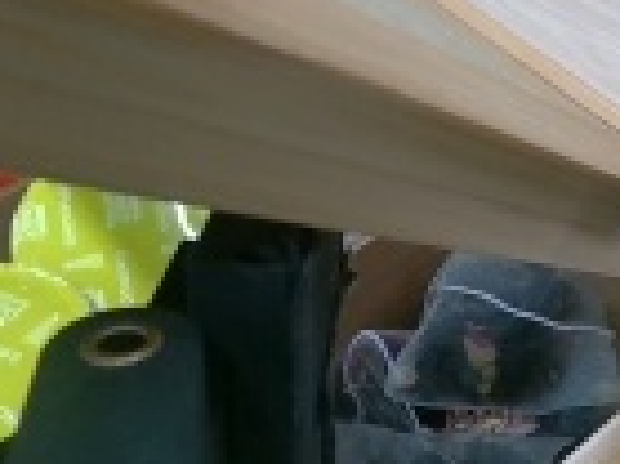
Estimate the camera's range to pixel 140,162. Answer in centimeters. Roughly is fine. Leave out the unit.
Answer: 6
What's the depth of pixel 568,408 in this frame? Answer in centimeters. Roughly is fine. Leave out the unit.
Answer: 22
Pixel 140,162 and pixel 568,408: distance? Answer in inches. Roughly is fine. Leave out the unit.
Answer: 7
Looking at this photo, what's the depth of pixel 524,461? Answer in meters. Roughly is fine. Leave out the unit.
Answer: 0.20
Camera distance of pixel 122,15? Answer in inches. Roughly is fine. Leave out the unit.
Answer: 2
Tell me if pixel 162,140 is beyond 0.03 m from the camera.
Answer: yep
